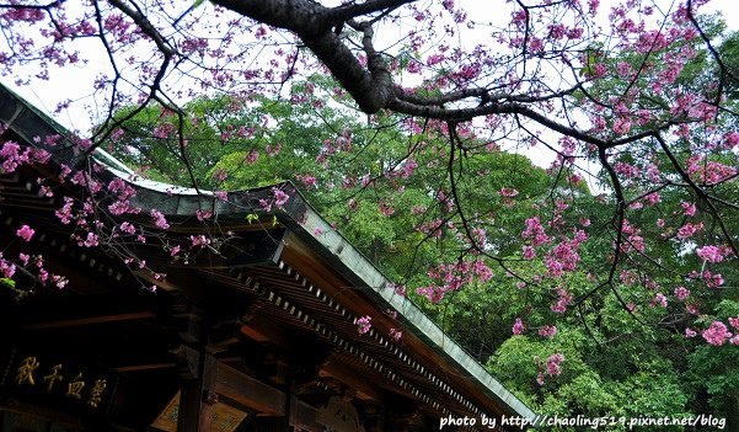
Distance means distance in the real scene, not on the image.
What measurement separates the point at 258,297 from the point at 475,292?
13331 millimetres

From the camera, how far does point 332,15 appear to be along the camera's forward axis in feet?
9.79

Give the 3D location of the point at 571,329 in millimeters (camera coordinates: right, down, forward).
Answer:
(4689, 2630, 17578)

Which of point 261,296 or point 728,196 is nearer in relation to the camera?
point 261,296

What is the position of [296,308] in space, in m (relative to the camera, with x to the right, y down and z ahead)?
(-0.60, 0.76, 6.26)

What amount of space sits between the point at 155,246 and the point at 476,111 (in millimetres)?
2281

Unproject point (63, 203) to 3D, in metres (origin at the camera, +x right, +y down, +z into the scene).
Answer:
(-1.78, -0.07, 4.40)

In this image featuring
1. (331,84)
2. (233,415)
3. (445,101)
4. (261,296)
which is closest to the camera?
(445,101)

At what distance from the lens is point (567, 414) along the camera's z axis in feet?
54.3

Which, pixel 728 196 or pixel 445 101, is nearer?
pixel 445 101

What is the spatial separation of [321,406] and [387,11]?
5.74 meters

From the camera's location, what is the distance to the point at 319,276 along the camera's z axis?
220 inches

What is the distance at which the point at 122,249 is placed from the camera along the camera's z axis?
4801mm

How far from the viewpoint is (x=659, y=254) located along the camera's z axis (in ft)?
61.9

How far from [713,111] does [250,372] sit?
4.80m

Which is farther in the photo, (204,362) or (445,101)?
(204,362)

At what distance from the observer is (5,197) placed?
4.40m

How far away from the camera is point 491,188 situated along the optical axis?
17.9m

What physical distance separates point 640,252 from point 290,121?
16.0 m

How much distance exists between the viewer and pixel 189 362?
229 inches

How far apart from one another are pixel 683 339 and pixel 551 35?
16.4 m

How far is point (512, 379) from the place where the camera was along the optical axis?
17.4m

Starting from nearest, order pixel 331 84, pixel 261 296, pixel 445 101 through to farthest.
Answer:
1. pixel 445 101
2. pixel 261 296
3. pixel 331 84
